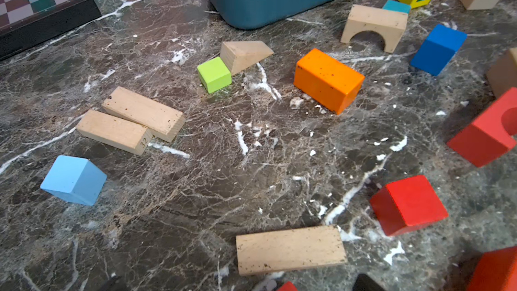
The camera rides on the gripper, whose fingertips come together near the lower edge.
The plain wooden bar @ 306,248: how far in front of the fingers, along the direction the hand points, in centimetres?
5.6
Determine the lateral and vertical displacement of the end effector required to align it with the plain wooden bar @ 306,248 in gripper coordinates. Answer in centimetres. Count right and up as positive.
4.8, -4.0
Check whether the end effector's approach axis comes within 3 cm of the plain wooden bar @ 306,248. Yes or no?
No.
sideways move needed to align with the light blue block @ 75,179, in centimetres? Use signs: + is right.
-13.1
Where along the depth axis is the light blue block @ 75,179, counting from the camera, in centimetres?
18.7
